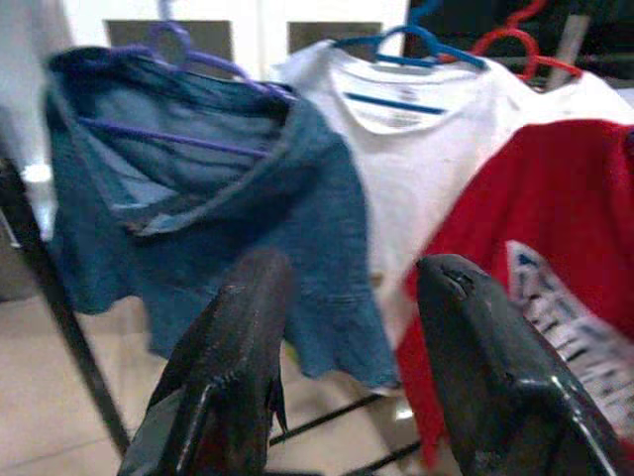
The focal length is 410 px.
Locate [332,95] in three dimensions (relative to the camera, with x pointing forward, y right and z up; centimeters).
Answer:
(49.9, 1.4, 17.4)

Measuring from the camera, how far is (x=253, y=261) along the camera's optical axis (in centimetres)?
9.0

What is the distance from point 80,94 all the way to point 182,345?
1.314ft

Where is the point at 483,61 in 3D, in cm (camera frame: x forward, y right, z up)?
(43.8, 17.7, 18.9)

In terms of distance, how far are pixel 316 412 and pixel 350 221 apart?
0.690 m

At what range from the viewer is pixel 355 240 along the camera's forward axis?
1.290 ft

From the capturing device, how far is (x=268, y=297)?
0.257ft

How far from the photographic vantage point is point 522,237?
42.6 cm

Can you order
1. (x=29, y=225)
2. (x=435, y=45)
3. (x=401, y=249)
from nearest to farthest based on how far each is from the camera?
(x=29, y=225)
(x=435, y=45)
(x=401, y=249)

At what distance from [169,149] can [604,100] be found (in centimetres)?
51.9

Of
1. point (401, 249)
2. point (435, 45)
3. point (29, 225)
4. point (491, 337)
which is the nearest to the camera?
point (491, 337)

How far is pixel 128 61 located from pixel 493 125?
38.5 cm

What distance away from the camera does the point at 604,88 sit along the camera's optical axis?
0.498 meters

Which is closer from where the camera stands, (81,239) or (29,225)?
(29,225)

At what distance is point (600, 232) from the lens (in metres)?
0.351

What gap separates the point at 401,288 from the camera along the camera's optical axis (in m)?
0.588

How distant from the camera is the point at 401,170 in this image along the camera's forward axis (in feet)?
1.676

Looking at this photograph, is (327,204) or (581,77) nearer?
(327,204)

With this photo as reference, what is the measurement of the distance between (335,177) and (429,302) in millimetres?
276

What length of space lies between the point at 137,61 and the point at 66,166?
128 mm

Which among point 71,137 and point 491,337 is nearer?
point 491,337

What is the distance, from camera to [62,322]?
1.399 ft

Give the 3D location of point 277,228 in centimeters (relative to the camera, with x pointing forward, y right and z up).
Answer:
(40.2, -4.2, 0.8)
